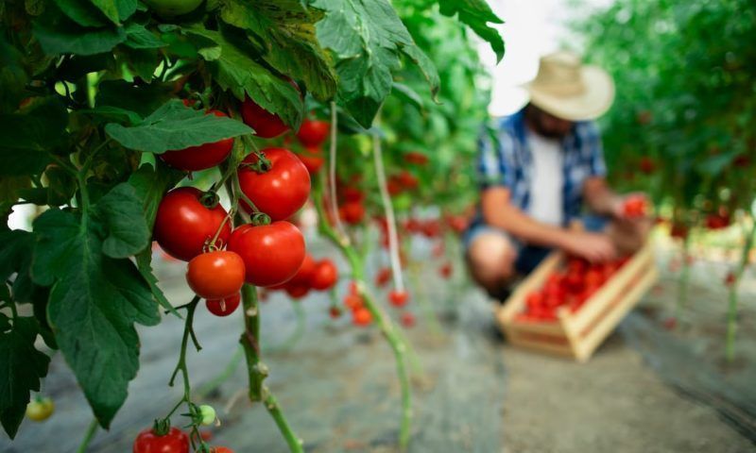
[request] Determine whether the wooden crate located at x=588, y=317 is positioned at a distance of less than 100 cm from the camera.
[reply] no
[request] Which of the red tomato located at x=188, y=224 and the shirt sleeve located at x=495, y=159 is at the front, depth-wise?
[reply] red tomato
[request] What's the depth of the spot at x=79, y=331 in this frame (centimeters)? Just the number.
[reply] 62.2
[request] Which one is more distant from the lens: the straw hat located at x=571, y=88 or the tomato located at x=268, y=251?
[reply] straw hat
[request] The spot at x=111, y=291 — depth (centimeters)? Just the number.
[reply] 64.2
